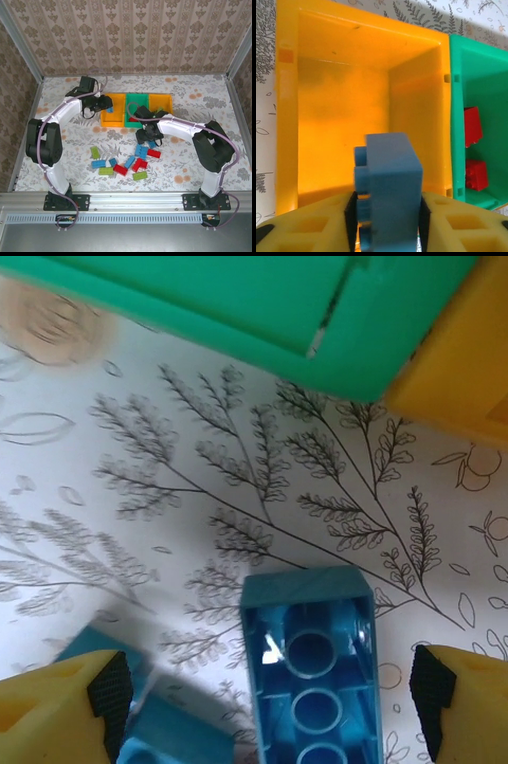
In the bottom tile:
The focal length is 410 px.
Input: Estimate the left/right move needed to align the gripper with the upturned brick located at (311, 679).
Output: Right: 0.4 inches
Input: Please estimate how far the upturned brick located at (311, 679) lies ahead of the gripper tips along its pointing axis.
Output: 0.3 inches
